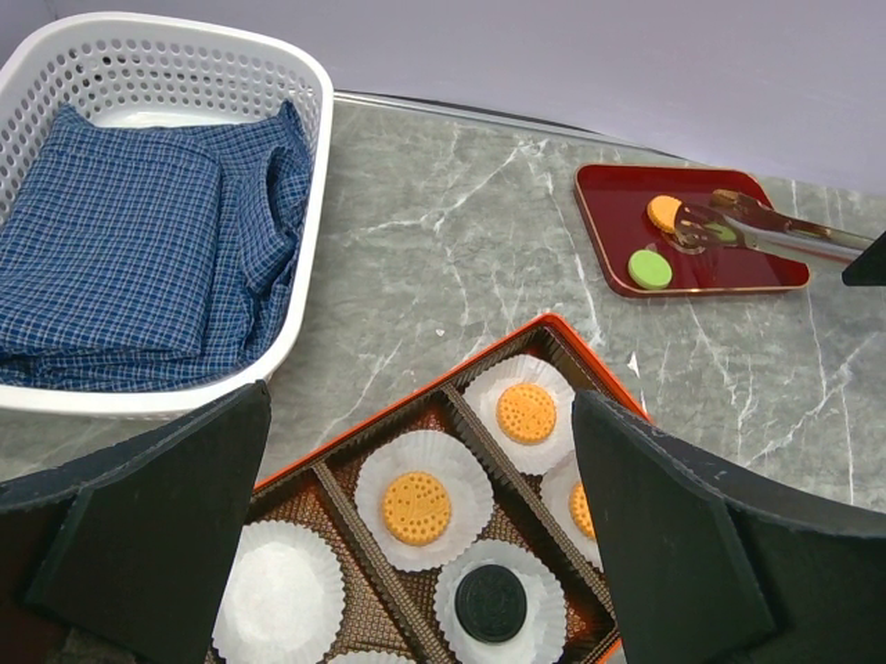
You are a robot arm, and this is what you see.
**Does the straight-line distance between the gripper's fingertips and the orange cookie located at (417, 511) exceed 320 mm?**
no

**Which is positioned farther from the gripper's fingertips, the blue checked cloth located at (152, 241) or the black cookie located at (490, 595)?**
the blue checked cloth

